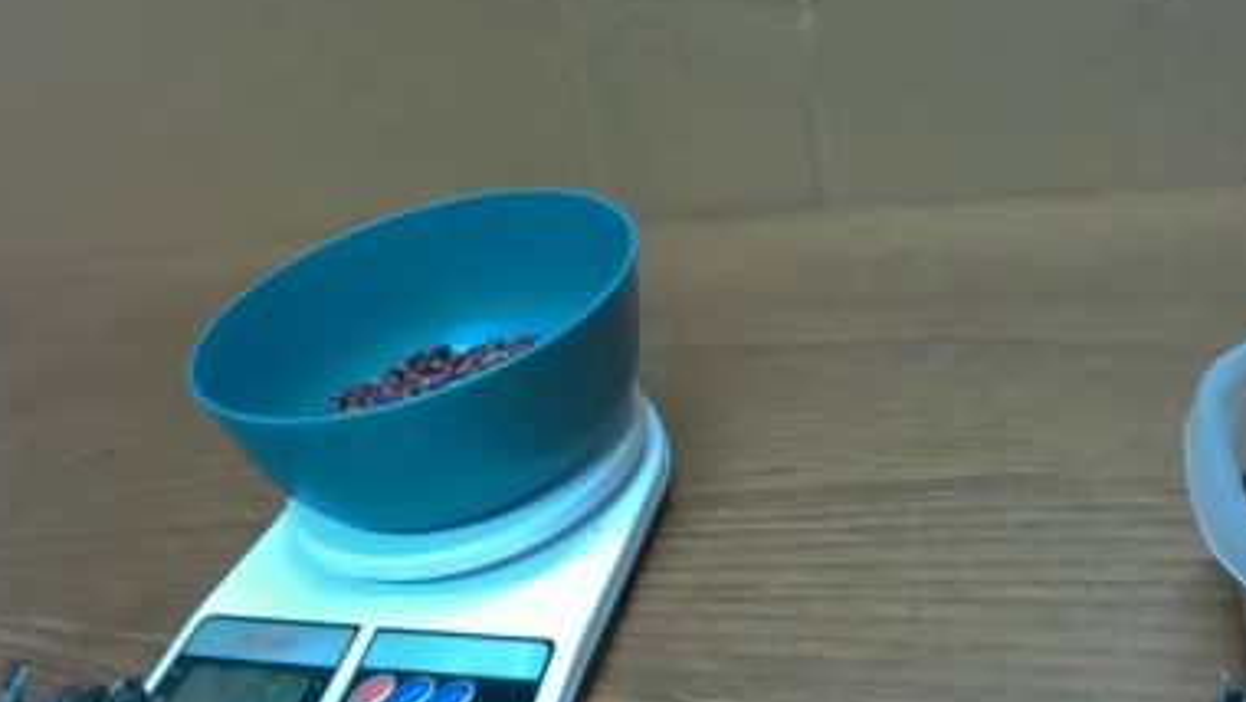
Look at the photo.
Q1. Ignore everything else; how wide is the blue bowl? Give it in inches.
A1. ~5.4 inches

Q2. please estimate depth for the white scale
Give it in inches.
A2. ~13.6 inches

Q3. what is distance of the blue bowl to the camera
Give it in inches.
A3. ~18.4 inches

